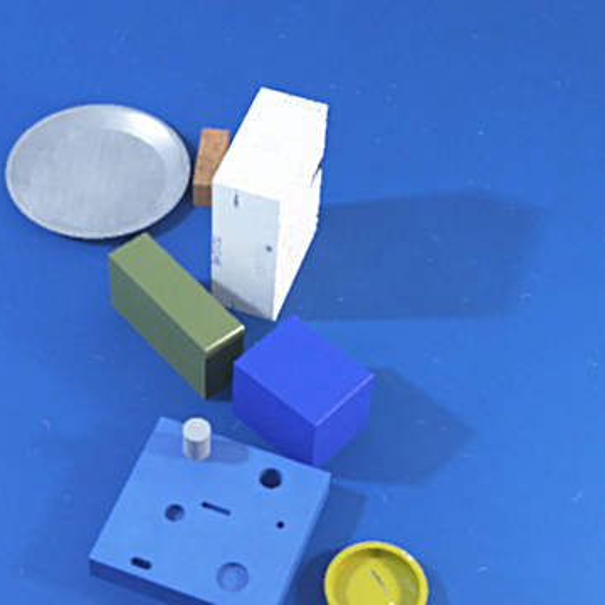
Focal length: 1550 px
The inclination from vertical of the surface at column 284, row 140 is 90 degrees.
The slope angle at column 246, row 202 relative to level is 90 degrees.
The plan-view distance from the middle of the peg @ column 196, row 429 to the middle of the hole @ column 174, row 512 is 5 centimetres.
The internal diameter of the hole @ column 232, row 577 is 2 centimetres.
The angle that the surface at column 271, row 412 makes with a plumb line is 0 degrees.
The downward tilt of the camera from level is 51 degrees.
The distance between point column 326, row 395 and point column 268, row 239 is 12 centimetres.
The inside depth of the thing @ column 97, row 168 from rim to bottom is 1 centimetre.
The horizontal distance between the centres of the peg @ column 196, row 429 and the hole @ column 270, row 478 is 5 centimetres.
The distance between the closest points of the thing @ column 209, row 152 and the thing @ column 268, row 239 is 3 centimetres.
